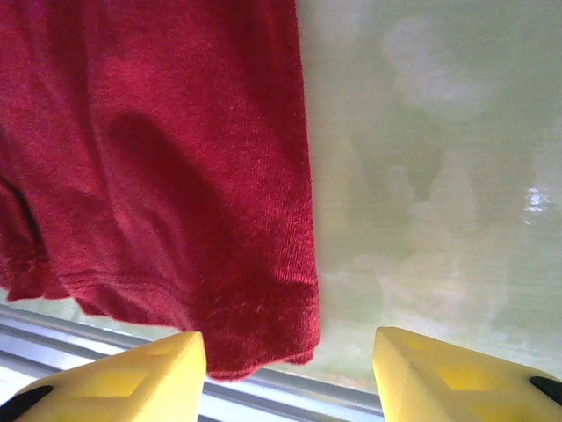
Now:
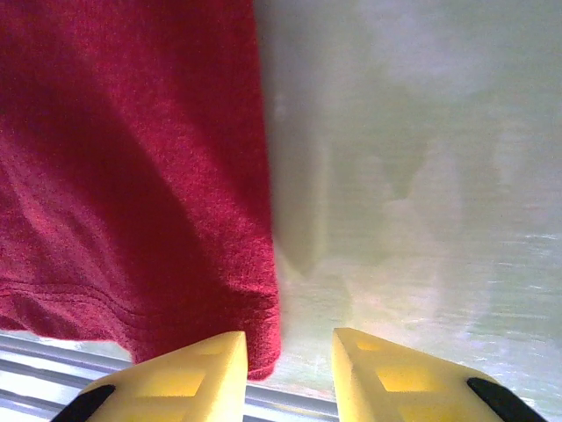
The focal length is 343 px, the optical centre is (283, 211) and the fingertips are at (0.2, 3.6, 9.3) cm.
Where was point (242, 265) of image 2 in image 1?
[288, 258]
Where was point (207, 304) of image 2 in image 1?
[257, 291]
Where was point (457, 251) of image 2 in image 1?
[475, 248]
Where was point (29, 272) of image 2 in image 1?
[113, 264]
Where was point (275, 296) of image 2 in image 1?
[315, 287]
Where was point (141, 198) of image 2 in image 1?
[209, 200]
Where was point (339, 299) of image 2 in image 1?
[371, 291]
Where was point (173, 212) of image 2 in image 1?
[234, 213]
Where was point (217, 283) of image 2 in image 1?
[266, 274]
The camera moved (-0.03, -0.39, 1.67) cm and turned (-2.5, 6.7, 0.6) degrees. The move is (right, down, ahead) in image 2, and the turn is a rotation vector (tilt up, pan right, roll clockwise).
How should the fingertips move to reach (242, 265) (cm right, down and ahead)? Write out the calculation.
Same point in image 1: (288, 258)
Lens distortion: small
Without the rotation = (288, 258) rotated by (2.5, -6.7, -0.6) degrees = (248, 243)
Disparity in y = 243 − 265 = -22 px
Pixels from centre = 243 − 211 = 32 px
Depth = (focal length × move down − pixels from centre × move ahead) / disparity = (343 × (-0.39) − 32 × 1.67) / (-22) = (-133.77 − 53.44) / (-22) = -187.21 / (-22) = 8.5 cm
Right of the camera = (x − centre x) × depth / focal length = (242 − 283) × 8.5 / 343 = -1.0 cm
Down from the camera = (y − centre y) × depth / focal length = (265 − 211) × 8.5 / 343 = 1.3 cm
From the fingertips = (right, down, depth) − fingertips = (-1.0, 1.3, 8.5) − (0.2, 3.6, 9.3) = (-1.2, -2.3, -0.8) cm
Is that point where the fingertips would close? no
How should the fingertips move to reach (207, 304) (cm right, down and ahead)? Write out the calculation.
Same point in image 1: (257, 291)
Lens distortion: small
Without the rotation = (257, 291) rotated by (2.5, -6.7, -0.6) degrees = (217, 277)
Disparity in y = 277 − 304 = -27 px
Pixels from centre = 277 − 211 = 66 px
Depth = (focal length × move down − pixels from centre × move ahead) / disparity = (343 × (-0.39) − 66 × 1.67) / (-27) = (-133.77 − 110.22) / (-27) = -243.99 / (-27) = 9.0 cm
Right of the camera = (x − centre x) × depth / focal length = (207 − 283) × 9.0 / 343 = -2.0 cm
Down from the camera = (y − centre y) × depth / focal length = (304 − 211) × 9.0 / 343 = 2.4 cm
From the fingertips = (right, down, depth) − fingertips = (-2.0, 2.4, 9.0) − (0.2, 3.6, 9.3) = (-2.2, -1.2, -0.3) cm
Is that point where the fingertips would close? maybe
